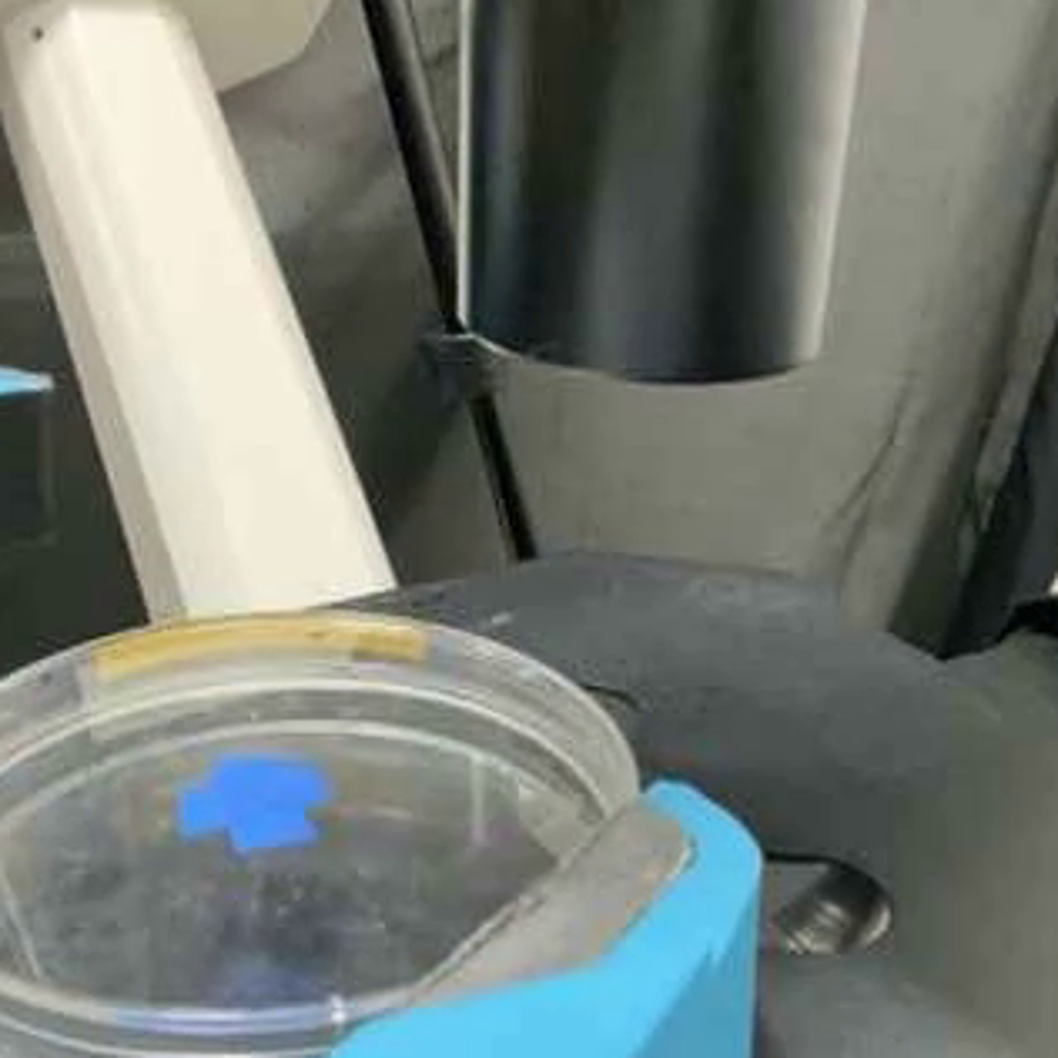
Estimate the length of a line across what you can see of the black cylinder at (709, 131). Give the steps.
True size ≈ 4.5 cm
Edge pixels: (467, 128), (845, 133)
Apparent size = sqrt((845 - 467)^2 + (133 - 128)^2) = 378 px
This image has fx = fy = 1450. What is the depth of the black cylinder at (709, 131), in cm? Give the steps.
Depth = focal length * true size / apparent size = 1450 * 4.5 / 378 = 17.3 cm
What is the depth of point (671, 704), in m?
0.27
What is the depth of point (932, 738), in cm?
26.3
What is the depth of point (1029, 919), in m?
0.22
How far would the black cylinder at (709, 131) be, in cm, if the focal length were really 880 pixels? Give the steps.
Depth = focal length * true size / apparent size = 880 * 4.5 / 378 = 10.5 cm
